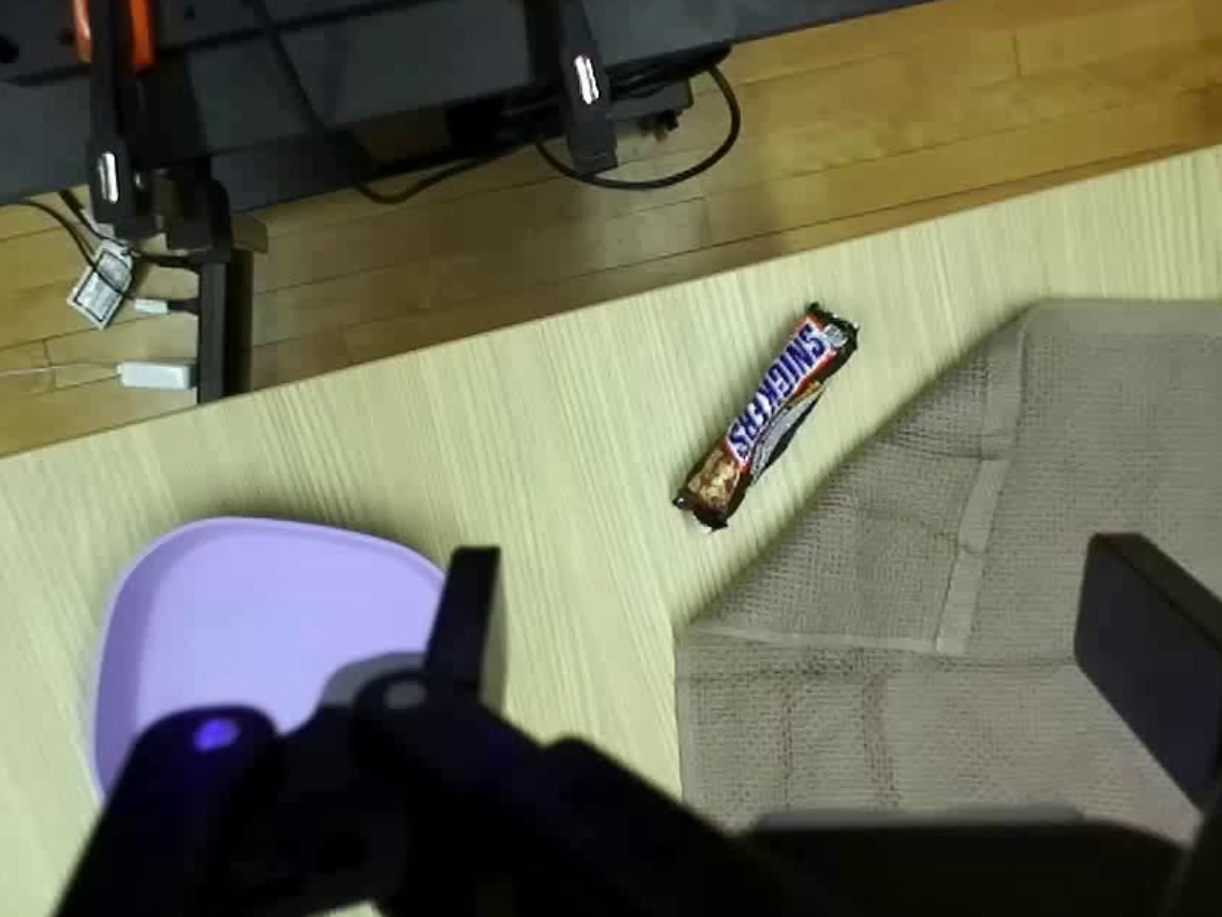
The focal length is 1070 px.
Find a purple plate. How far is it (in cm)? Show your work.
Location: (261, 622)
Endpoints: (94, 681), (423, 557)
Span in the image = √((423 − 94)² + (681 − 557)²) = 352 px
Actual span ≈ 17.0 cm
Distance = focal length × actual span ÷ span in the image = 1070 × 17.0 ÷ 352 = 51.7 cm
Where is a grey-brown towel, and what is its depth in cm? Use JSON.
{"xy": [1155, 432], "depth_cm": 58.3}
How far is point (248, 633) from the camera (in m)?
0.554
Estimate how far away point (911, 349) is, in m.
0.570
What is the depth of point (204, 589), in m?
0.548
